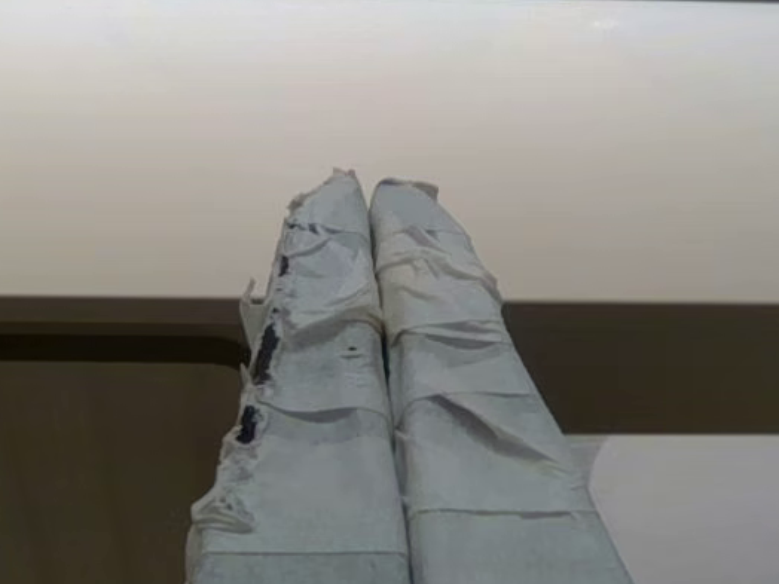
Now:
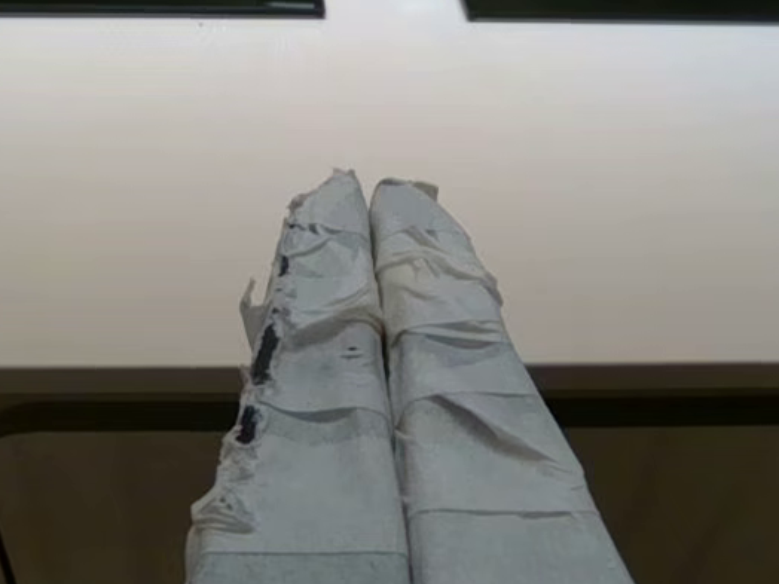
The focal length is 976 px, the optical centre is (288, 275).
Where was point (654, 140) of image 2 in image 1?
[95, 96]
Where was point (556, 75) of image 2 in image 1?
[49, 36]
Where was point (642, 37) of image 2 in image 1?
[160, 3]
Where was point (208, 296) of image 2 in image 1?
out of view
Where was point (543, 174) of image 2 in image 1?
out of view
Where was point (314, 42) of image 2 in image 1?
out of view
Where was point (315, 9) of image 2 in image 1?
out of view
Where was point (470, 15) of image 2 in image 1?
out of view
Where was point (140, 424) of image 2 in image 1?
out of view
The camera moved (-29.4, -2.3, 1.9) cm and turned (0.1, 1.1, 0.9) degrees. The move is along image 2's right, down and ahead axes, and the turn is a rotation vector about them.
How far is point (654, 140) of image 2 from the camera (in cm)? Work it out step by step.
Same point in image 1: (95, 96)
Lens distortion: small
Without the rotation = (95, 96) rotated by (-0.1, -1.1, -0.9) degrees = (73, 100)
Disparity in x = 73 - 654 = -581 px
Pixels from centre = 73 - 288 = -215 px
Depth = (focal length × move right - pixels from centre × move ahead) / disparity = (976 × (-29.4) - (-215) × 1.9) / (-581) = (-28694.4 - (-408.5)) / (-581) = -28285.9 / (-581) = 48.7 cm
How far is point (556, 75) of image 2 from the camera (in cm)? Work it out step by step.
Same point in image 1: (49, 36)
Lens distortion: small
Without the rotation = (49, 36) rotated by (-0.1, -1.1, -0.9) degrees = (25, 41)
Disparity in x = 25 - 556 = -531 px
Pixels from centre = 25 - 288 = -263 px
Depth = (focal length × move right - pixels from centre × move ahead) / disparity = (976 × (-29.4) - (-263) × 1.9) / (-531) = (-28694.4 - (-499.7)) / (-531) = -28194.7 / (-531) = 53.1 cm
